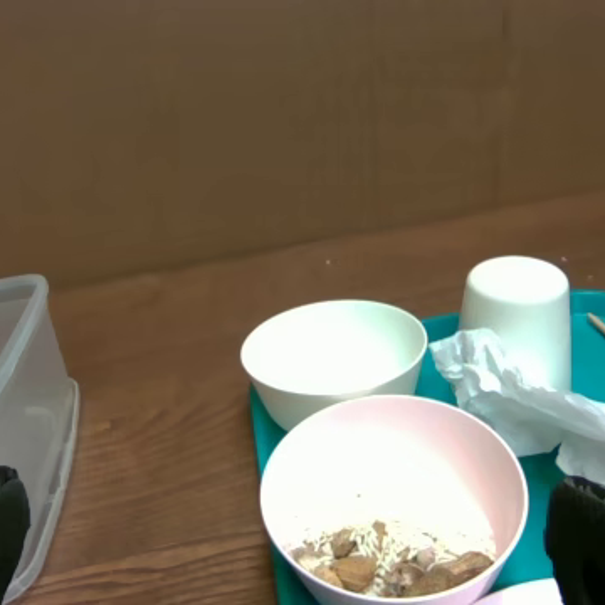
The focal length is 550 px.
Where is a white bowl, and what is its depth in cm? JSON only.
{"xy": [390, 456], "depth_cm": 28.4}
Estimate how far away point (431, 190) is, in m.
0.625
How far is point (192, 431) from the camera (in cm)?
37.2
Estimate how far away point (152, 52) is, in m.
0.512
